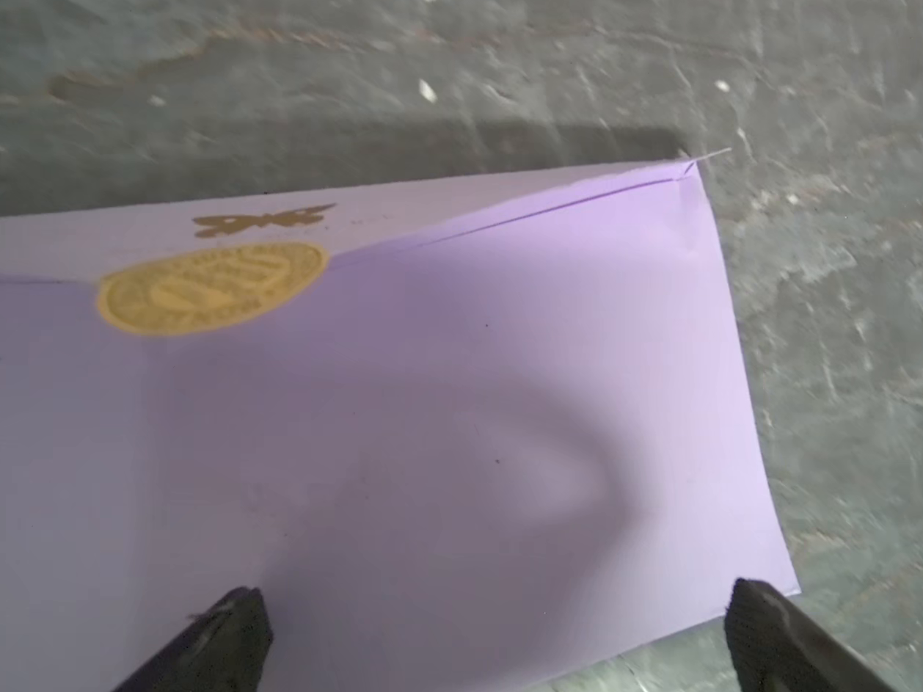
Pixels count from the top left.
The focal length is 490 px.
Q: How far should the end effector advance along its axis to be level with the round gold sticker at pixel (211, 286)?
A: 32 millimetres
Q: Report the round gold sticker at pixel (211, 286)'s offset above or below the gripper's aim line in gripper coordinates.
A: Up by 52 millimetres
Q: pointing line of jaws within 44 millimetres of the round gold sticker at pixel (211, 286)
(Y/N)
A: N
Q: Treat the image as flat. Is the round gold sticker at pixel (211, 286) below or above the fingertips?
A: Above
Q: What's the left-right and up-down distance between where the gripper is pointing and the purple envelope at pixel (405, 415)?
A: Left by 20 millimetres, up by 26 millimetres
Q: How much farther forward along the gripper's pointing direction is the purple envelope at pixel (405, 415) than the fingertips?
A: 26 millimetres
